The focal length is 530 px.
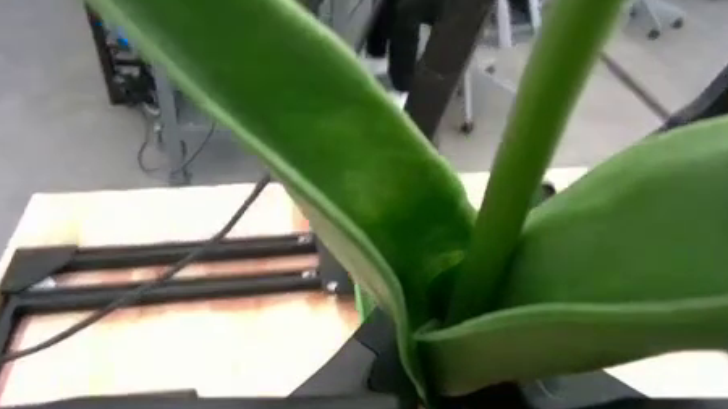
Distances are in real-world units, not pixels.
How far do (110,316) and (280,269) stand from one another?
0.175m

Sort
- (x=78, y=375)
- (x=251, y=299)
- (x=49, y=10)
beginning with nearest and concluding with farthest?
(x=78, y=375) < (x=251, y=299) < (x=49, y=10)

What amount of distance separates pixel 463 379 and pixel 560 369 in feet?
0.045

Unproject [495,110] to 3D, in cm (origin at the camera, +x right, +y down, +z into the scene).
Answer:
(64.0, -45.3, 250.5)

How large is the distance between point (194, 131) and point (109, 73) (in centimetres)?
57.8

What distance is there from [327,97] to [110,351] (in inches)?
20.34

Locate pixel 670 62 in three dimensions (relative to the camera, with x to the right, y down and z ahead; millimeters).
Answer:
(1902, -883, 3134)

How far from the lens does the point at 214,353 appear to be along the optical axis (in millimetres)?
515

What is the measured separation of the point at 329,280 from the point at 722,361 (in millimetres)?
432

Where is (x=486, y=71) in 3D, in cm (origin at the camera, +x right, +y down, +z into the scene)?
(63.5, -68.6, 268.2)

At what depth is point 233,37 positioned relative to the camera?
73 mm

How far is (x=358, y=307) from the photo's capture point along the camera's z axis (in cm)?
54.0

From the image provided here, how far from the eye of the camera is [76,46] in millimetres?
2730

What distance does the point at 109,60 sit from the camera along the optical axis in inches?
87.50

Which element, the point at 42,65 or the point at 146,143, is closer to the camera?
the point at 146,143

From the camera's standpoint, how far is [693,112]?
50.7cm

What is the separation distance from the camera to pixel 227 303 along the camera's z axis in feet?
1.838

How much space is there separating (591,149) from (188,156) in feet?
5.803

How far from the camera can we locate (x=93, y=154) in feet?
6.840

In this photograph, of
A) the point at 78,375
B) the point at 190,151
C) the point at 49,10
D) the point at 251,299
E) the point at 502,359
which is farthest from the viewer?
the point at 49,10

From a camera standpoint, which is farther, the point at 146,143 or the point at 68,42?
the point at 68,42

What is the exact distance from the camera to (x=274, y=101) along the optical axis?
2.98 inches

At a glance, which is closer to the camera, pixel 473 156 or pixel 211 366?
pixel 211 366
